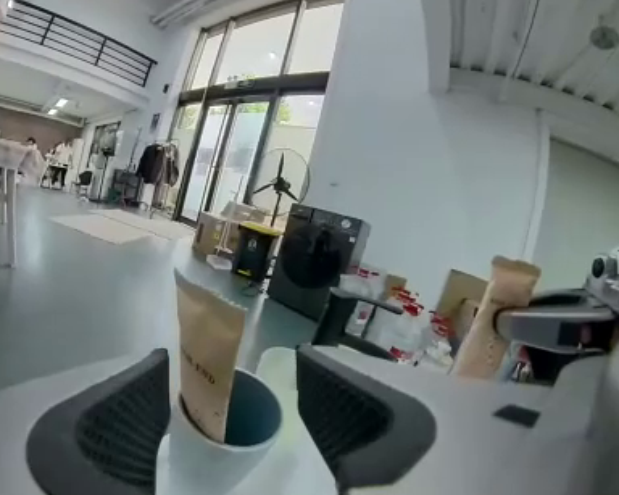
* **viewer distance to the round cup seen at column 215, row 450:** 0.4ft
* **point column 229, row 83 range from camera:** 11.3ft
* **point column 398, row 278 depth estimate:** 7.8ft
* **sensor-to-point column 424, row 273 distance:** 7.6ft
